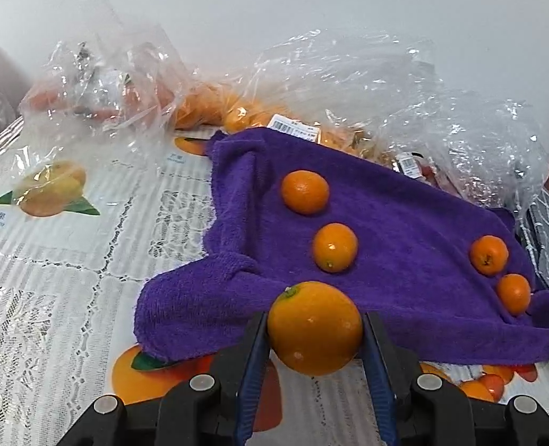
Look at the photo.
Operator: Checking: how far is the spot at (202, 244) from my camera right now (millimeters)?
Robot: about 200 mm
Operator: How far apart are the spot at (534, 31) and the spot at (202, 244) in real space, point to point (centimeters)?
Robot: about 66.1 cm
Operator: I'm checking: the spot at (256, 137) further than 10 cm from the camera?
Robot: yes
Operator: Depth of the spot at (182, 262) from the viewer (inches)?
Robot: about 7.9 in
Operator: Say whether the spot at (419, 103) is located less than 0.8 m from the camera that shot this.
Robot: yes
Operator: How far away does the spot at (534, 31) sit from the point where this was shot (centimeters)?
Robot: about 38.0 cm
